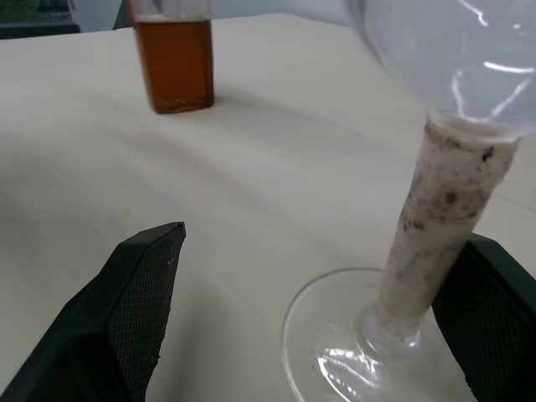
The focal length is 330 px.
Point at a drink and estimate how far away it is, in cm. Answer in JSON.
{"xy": [176, 46], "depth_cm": 24.8}
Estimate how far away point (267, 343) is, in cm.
10.5
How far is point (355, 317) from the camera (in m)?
0.11
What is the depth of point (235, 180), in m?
0.19
